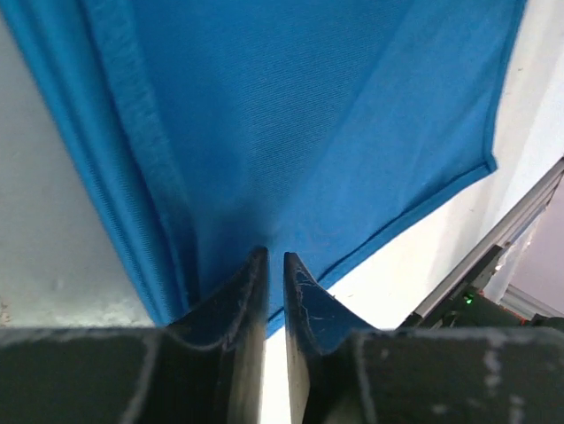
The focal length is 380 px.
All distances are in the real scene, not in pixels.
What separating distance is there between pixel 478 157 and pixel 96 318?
0.810ft

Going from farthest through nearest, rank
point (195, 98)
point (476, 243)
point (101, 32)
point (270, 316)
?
point (476, 243) > point (270, 316) > point (195, 98) > point (101, 32)

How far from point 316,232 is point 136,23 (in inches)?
4.46

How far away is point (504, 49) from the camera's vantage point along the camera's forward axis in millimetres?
216

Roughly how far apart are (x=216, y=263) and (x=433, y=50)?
0.443ft

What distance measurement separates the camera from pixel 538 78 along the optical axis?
0.988ft

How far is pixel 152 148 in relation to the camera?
0.311 ft

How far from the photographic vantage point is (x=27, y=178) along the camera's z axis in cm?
8.2

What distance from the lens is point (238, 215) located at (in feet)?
0.429

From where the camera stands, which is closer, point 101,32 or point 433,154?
point 101,32

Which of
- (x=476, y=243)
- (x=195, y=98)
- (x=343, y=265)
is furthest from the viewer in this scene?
(x=476, y=243)

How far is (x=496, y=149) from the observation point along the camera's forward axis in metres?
0.307

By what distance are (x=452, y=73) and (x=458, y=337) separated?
0.634 ft

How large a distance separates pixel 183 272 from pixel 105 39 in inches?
2.76

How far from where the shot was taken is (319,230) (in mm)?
173

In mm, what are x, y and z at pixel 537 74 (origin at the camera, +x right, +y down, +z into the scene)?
(197, -106, 294)

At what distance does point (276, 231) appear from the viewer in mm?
150

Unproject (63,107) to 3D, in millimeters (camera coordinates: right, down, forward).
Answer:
(-46, -22, 78)

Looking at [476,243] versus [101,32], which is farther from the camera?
[476,243]

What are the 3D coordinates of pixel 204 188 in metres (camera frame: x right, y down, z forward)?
(-0.023, -0.007, 0.115)

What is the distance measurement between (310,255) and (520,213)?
433 millimetres

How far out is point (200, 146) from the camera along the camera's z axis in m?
0.108
